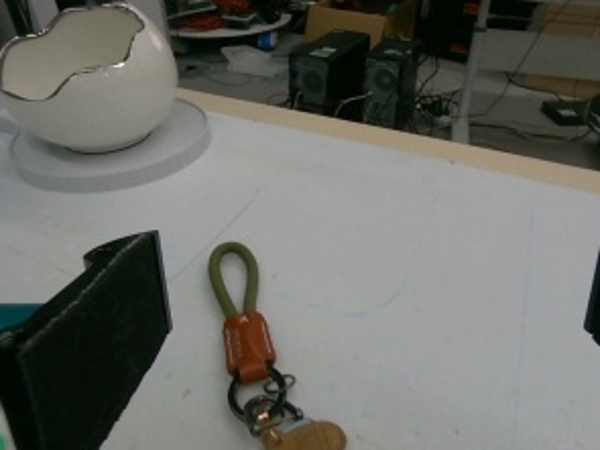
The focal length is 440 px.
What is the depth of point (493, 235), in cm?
31.2
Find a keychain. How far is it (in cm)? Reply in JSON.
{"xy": [304, 440], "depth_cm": 18.9}
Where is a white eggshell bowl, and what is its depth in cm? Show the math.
Pixel: (88, 72)
Edge pixels: (20, 123), (166, 38)
Apparent size = √((166 - 20)² + (123 - 38)²) = 169 px
Physical size ≈ 12.8 cm
Distance = focal length × physical size / apparent size = 440 × 12.8 / 169 = 33.3 cm
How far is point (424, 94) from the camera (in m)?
2.087
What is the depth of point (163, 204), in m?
0.333
